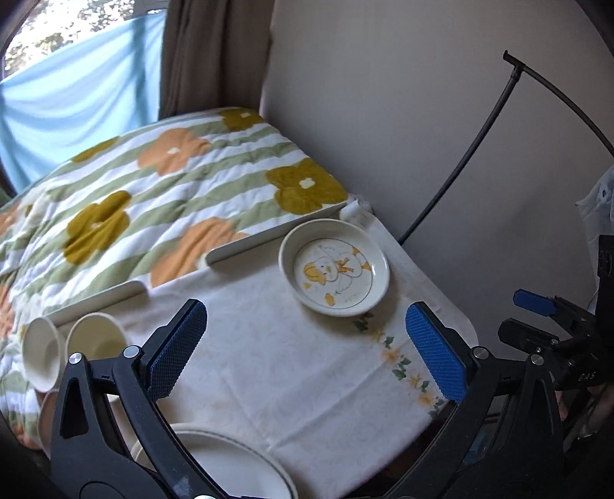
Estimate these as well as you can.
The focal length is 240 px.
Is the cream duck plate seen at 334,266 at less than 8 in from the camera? No
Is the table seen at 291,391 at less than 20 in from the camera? Yes
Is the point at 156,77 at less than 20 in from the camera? No
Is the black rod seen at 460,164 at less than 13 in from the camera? No
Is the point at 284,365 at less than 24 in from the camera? Yes
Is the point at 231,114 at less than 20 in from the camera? No
